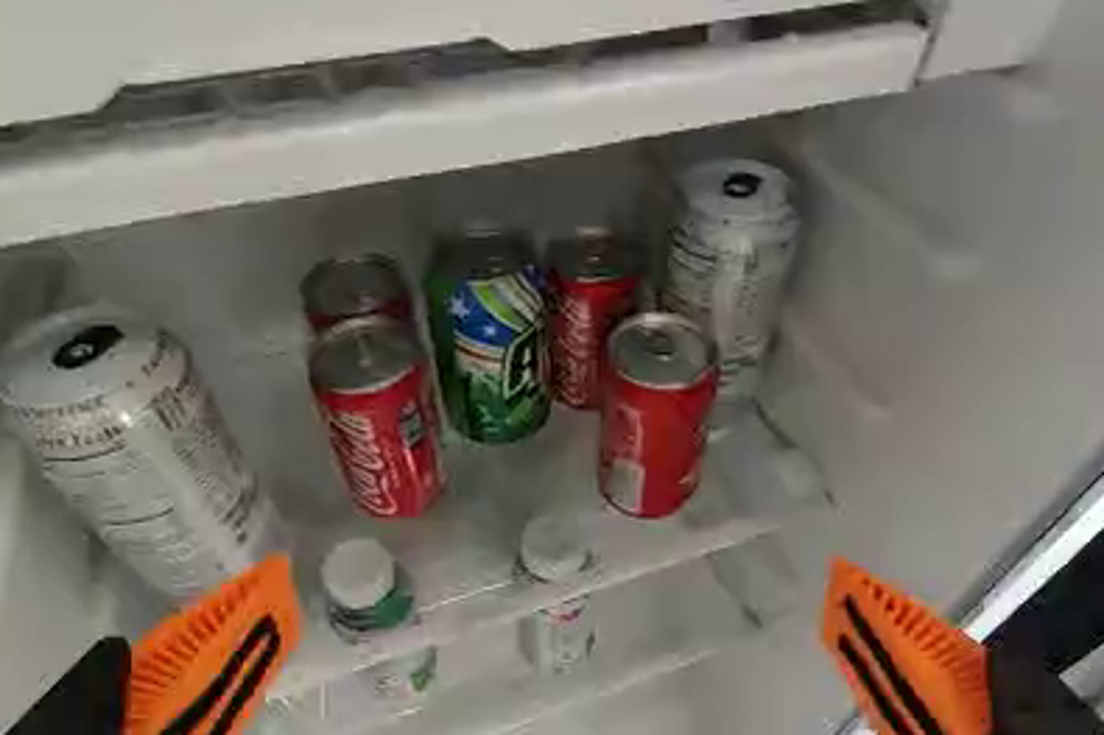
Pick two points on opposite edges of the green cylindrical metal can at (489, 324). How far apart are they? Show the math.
True span ≈ 11.9 cm
Opposite edges: (478, 231), (505, 441)
Apparent span = √((505 - 478)² + (441 - 231)²) = 212 px
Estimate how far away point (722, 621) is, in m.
0.525
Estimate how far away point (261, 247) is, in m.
0.441
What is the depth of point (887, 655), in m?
0.148
